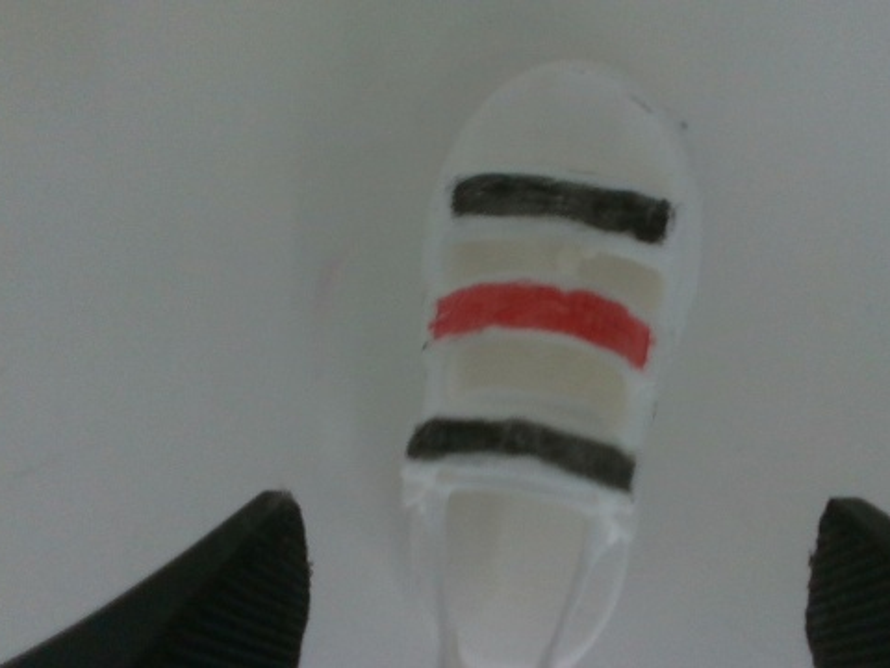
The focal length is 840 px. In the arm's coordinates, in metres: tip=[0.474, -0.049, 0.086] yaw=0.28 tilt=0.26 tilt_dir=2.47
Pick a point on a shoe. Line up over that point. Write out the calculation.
Shoe: pixel (547, 334)
Where the gripper would land: (570, 501)
Error right in the picture ≈ -0.006 m
Error up in the picture ≈ 0.027 m
Picture right, in the arm's axes = (cos(yaw), sin(yaw)) = (cos(0.28), sin(0.28)) = (0.961, 0.276)
Picture up, in the arm's axes = (-sin(yaw), cos(yaw)) = (-0.276, 0.961)
Move = error right × picture right + error up × picture up = -0.006 × (0.961, 0.276) + 0.027 × (-0.276, 0.961) = (-0.013, 0.024) m
Target = tip + move = (0.474, -0.049) + (-0.013, 0.024) = (0.461, -0.025) m
Length of the move = √((-0.013)² + 0.024²) = 0.027 m
Lined up already (within 0.02 m)? 0.027 ≥ 0.02, so no
